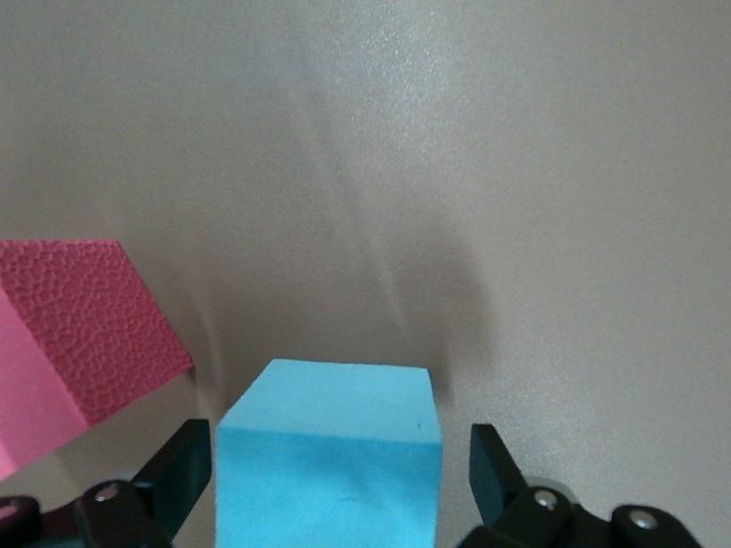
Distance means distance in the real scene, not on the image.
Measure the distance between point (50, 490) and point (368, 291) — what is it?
0.534 feet

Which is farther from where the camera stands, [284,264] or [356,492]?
[284,264]

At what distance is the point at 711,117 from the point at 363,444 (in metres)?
0.17

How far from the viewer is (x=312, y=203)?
0.17 meters

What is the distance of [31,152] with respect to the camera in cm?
17.2

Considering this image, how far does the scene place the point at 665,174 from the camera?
161 mm

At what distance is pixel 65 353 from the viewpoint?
12.3cm

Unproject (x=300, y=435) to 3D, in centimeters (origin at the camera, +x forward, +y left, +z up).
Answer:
(11.7, 1.8, -4.2)

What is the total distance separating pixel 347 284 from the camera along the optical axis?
172mm

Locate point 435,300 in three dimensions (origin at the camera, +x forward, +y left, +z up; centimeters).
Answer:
(17.1, -2.6, -0.8)

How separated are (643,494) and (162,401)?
19.8 cm

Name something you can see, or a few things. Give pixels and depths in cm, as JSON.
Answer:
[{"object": "neighbour block", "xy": [80, 331], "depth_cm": 13.2}, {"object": "straddled block", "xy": [329, 458], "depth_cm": 11.7}]

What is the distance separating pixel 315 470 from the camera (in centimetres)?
11.8

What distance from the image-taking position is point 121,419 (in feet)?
0.60

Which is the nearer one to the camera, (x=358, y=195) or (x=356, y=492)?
(x=356, y=492)

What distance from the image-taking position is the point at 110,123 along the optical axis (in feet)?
0.56

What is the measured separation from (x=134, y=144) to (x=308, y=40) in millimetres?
78

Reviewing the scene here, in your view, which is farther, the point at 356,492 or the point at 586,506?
the point at 586,506
